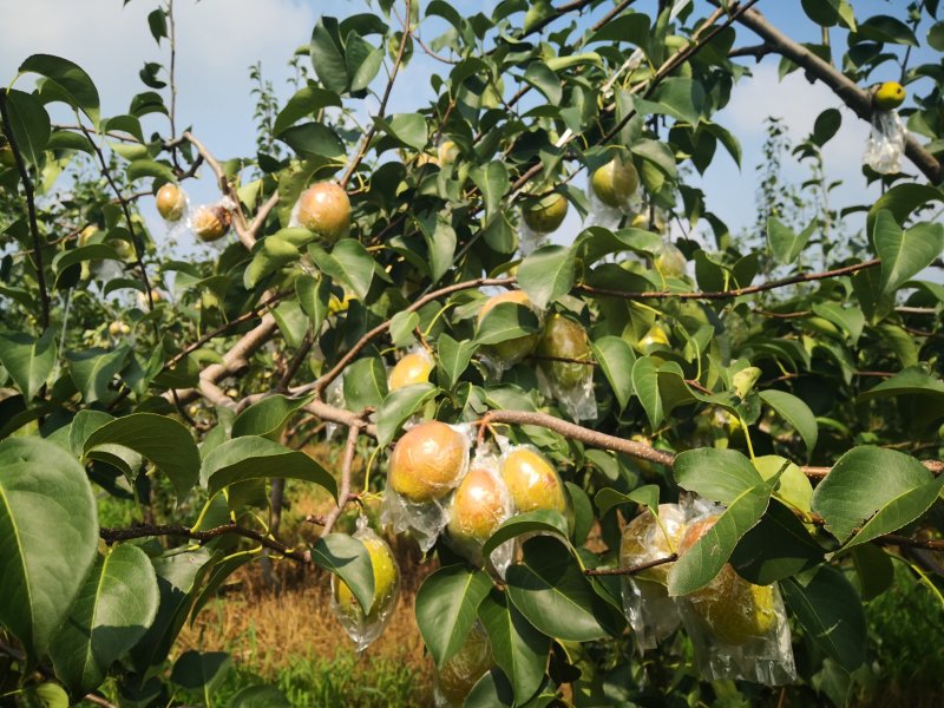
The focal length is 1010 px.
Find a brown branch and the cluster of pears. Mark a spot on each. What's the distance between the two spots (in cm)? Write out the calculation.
Brown branch: at (734, 292), depth: about 109.1 cm
Cluster of pears: at (471, 484), depth: about 91.6 cm
Difference across the image: about 34.1 cm
Depth difference = 109.1 - 91.6 = 17.5 cm
Straight-line distance = sqrt(difference across the image^2 + depth difference^2) = sqrt(34.1^2 + 17.5^2) = 38.3 cm
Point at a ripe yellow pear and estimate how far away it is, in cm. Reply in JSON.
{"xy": [731, 598], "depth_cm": 82.0}
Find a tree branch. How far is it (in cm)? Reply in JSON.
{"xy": [200, 537], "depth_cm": 79.7}
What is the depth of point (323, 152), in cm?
133.3
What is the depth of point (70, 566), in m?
0.575
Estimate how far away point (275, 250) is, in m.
1.231
